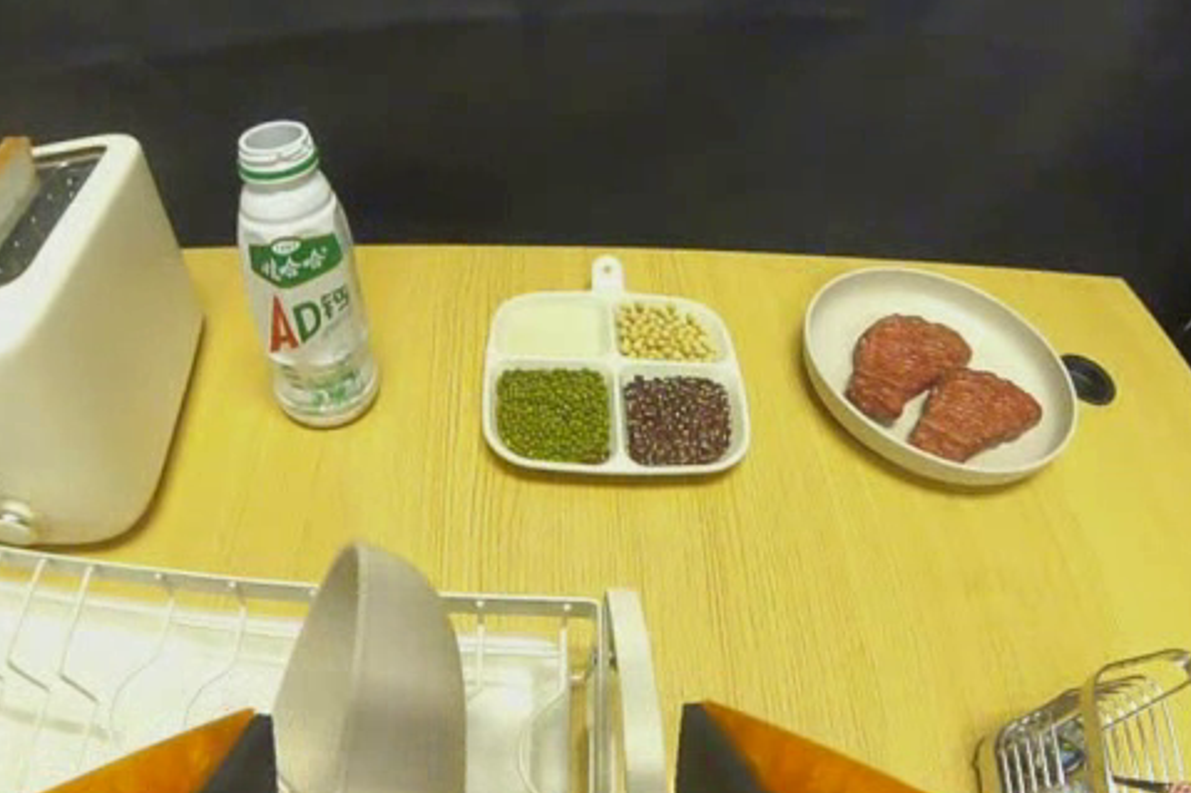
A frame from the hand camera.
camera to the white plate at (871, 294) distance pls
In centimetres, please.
56.4 cm.
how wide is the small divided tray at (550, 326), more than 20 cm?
No.
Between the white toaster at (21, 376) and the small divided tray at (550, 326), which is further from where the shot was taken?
The small divided tray.
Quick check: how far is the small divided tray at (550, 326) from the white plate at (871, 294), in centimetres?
25.1 cm.
